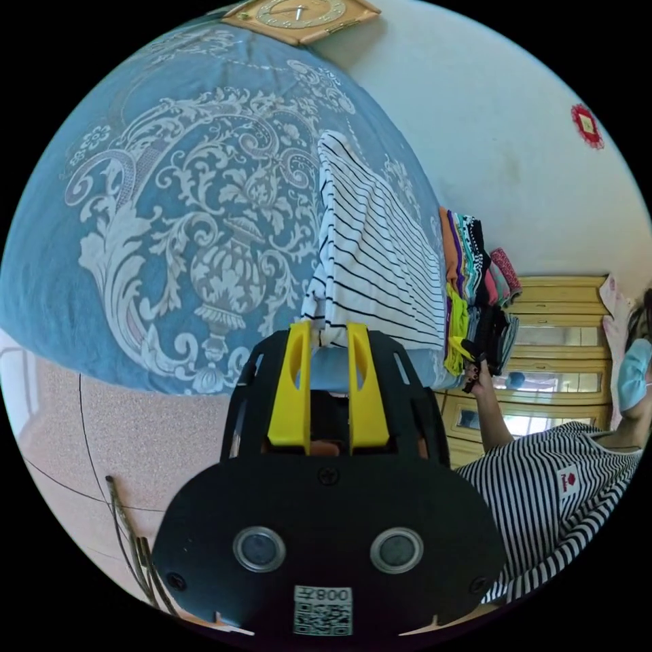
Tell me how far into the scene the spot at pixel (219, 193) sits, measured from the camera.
16.9 cm
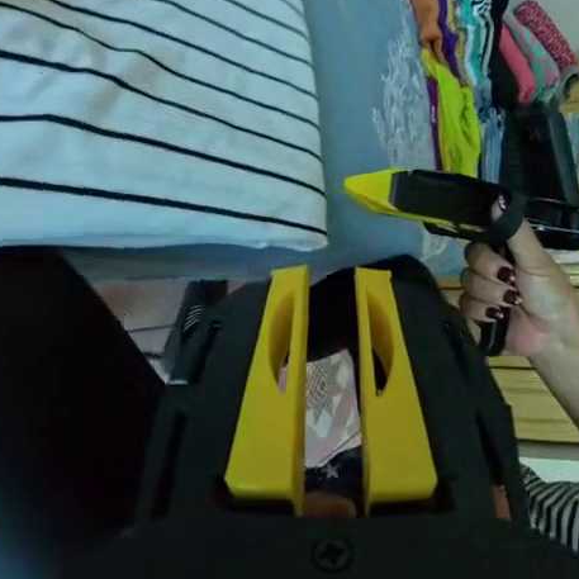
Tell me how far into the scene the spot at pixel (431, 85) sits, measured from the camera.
81.5 cm
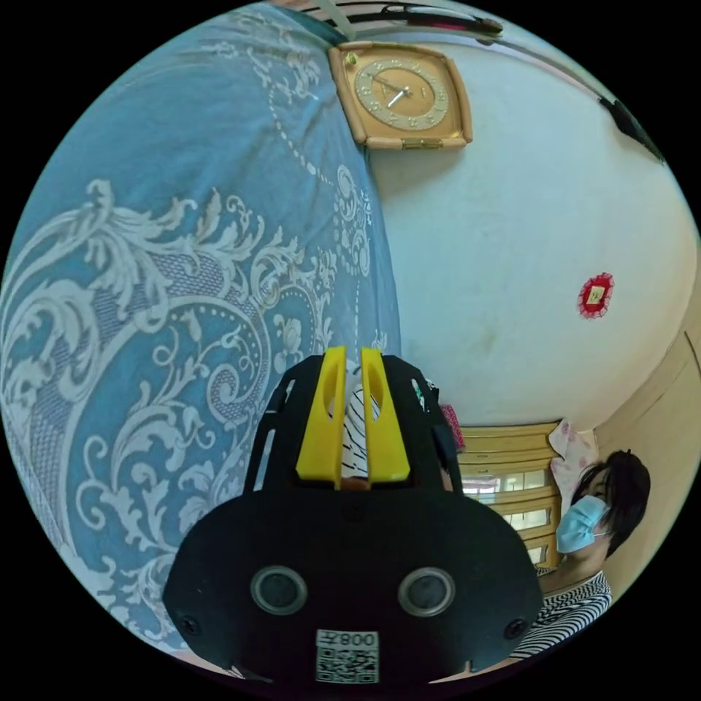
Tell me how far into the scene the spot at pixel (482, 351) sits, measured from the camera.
126.1 cm
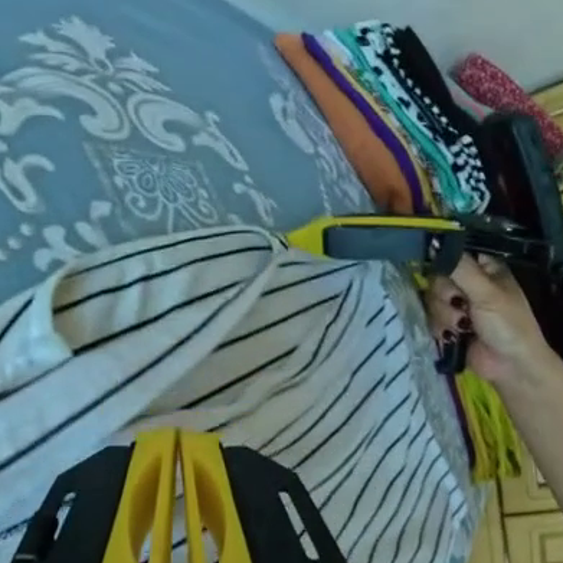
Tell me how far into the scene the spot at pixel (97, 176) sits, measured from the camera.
30.3 cm
